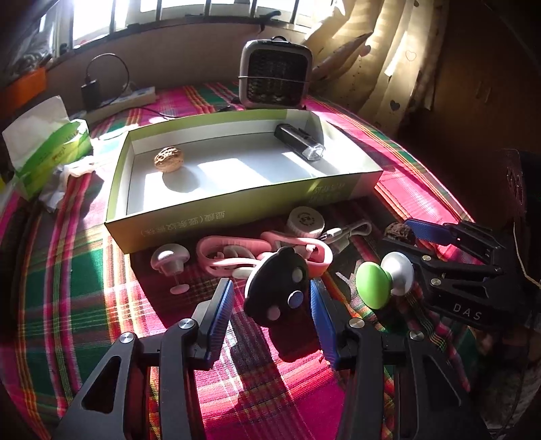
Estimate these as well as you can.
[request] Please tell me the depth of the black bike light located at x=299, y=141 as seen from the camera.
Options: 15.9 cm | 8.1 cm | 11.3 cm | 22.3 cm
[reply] 22.3 cm
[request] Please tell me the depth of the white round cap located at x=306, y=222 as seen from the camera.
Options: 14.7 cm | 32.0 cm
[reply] 14.7 cm
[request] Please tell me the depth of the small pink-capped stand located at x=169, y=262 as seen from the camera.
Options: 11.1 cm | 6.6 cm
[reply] 11.1 cm
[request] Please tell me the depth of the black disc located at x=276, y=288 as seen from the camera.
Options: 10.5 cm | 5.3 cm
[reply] 10.5 cm
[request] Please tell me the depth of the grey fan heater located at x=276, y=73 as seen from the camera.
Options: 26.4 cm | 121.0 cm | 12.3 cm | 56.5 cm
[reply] 26.4 cm
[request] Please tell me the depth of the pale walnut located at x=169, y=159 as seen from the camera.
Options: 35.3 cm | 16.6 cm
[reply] 16.6 cm
